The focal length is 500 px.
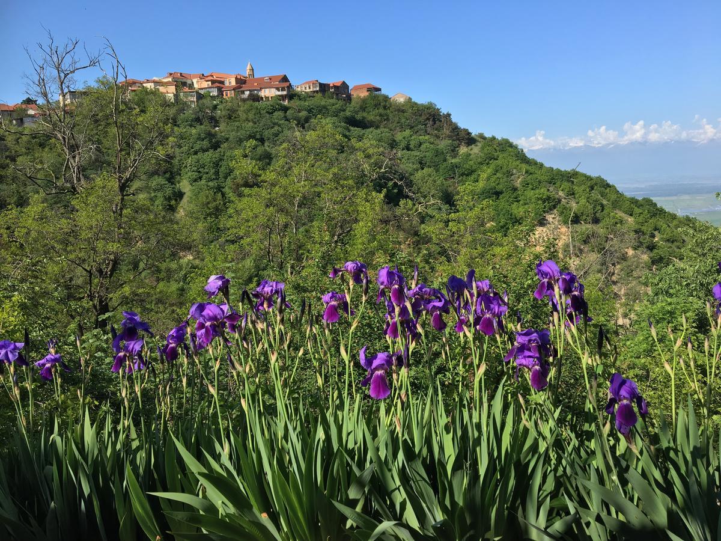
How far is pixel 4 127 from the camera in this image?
15.6m

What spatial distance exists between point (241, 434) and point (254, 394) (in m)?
0.22

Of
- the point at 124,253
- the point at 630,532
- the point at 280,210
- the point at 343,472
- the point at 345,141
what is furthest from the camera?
the point at 345,141

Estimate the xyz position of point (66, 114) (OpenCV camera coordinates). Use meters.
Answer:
(-9.85, -5.24, 16.73)

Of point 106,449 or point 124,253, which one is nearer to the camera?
point 106,449

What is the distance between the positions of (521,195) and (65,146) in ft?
118

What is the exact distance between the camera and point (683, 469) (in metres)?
1.63

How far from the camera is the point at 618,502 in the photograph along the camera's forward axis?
1.42 m

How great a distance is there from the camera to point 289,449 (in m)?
1.70

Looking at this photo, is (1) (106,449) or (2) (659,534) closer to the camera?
(2) (659,534)

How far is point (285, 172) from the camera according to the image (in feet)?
67.8

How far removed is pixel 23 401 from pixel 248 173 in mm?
16875

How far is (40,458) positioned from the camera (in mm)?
1983

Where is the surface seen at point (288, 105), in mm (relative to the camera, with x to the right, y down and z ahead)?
(-8571, -19689, 59500)

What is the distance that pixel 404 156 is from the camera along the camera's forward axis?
157ft

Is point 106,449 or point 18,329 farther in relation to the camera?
point 18,329

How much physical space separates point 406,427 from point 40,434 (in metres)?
1.75

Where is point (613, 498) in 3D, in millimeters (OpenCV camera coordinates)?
(721, 649, 1418)

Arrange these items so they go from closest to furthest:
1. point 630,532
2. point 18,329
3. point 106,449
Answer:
point 630,532, point 106,449, point 18,329

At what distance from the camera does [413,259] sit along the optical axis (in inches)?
334

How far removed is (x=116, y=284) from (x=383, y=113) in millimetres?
53788

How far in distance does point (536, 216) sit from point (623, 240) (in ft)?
23.1

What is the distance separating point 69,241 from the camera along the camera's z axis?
44.1ft
